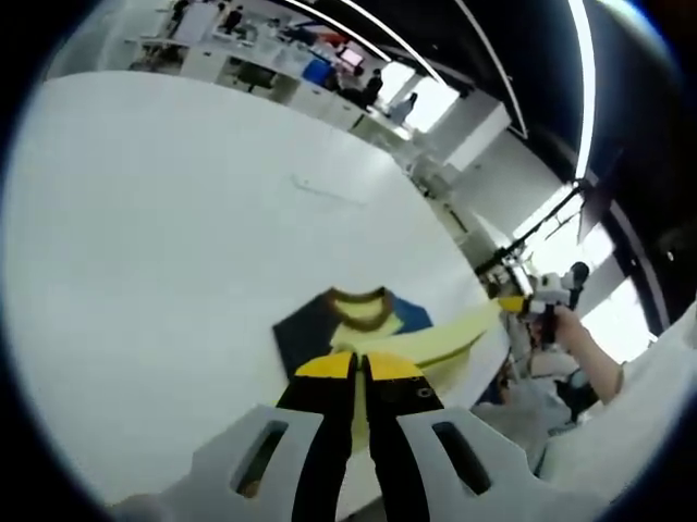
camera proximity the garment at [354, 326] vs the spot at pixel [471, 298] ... the garment at [354, 326]
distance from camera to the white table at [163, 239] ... 9 inches
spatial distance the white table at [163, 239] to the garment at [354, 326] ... 12 inches
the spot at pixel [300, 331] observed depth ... 11 inches
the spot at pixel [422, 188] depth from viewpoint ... 147 inches
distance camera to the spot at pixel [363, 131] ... 113 inches
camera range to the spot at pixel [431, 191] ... 140 inches
